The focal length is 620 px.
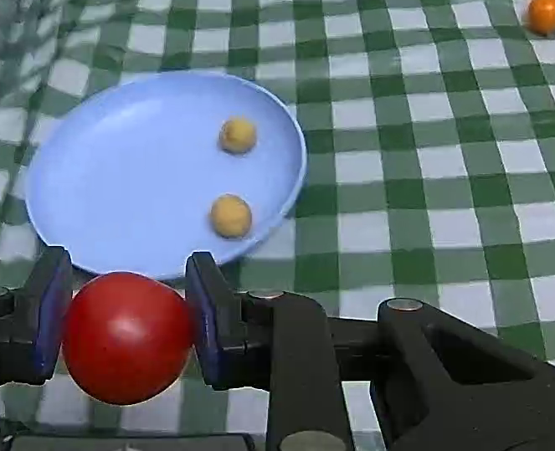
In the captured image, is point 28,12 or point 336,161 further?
point 28,12

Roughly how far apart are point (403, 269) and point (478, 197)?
77mm

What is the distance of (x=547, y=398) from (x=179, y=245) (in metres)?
0.346

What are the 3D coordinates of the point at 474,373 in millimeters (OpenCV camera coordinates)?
(29, 22, 87)

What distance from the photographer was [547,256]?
0.373m

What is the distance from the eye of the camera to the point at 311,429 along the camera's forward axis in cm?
6.8

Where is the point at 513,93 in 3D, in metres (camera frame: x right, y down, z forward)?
(0.190, -0.095, 0.464)

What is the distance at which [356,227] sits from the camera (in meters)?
0.404

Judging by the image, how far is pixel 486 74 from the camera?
481 millimetres

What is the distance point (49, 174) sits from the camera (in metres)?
0.436

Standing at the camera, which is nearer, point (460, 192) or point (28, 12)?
point (460, 192)

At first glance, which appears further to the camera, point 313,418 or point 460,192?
point 460,192

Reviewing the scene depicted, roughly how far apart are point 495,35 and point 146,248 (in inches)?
13.57

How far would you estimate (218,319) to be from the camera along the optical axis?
0.108 m

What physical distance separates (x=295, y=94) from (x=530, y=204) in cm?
20.6

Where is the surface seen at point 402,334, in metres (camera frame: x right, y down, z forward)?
(0.019, 0.016, 0.092)

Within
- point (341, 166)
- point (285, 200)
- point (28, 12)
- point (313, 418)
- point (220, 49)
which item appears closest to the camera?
point (313, 418)

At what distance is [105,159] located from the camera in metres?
0.456

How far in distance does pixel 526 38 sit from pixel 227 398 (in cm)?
38.6

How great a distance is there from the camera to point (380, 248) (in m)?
0.391

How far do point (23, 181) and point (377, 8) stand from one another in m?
0.344

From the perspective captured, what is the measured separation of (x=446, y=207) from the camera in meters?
0.407

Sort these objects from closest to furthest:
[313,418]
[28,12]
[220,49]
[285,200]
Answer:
[313,418], [285,200], [220,49], [28,12]
